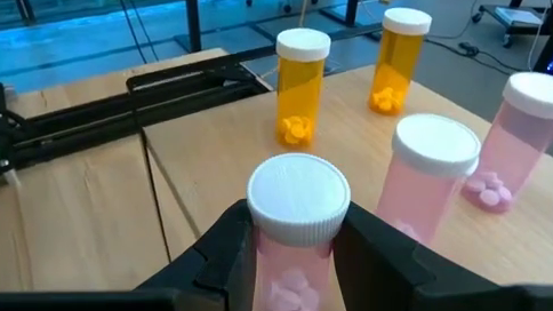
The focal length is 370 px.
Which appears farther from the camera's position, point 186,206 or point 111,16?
point 111,16

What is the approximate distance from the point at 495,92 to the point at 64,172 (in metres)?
2.485

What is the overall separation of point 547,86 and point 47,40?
128.04 inches

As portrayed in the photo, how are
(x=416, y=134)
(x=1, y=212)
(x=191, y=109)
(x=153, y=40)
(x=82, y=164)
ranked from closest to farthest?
(x=416, y=134) → (x=1, y=212) → (x=82, y=164) → (x=191, y=109) → (x=153, y=40)

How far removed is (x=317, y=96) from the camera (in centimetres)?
20.3

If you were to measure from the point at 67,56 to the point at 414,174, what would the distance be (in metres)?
2.900

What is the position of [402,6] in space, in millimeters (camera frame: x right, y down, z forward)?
(1168, -1386, 3450)

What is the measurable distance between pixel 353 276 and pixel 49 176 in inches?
16.22

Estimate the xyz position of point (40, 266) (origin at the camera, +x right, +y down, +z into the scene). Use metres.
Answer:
(-0.204, 0.096, 0.311)

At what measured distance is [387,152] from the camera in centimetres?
21.4

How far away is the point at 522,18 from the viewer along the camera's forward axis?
2897 mm

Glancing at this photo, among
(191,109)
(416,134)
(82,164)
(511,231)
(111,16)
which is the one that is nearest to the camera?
(416,134)

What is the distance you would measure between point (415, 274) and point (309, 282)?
5.0 centimetres

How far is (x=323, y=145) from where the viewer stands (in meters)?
0.217

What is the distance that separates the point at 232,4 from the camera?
3422 millimetres

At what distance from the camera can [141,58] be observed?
2.512 meters

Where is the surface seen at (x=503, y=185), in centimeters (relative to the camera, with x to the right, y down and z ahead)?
(10.7, 1.4, 17.8)

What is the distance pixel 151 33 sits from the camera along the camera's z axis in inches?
112.50

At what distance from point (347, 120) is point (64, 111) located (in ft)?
1.276

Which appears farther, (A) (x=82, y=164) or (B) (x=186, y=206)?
(A) (x=82, y=164)

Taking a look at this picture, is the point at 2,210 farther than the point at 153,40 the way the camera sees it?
No

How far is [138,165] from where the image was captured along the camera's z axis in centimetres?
41.9

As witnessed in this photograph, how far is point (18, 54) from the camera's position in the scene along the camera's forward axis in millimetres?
2510
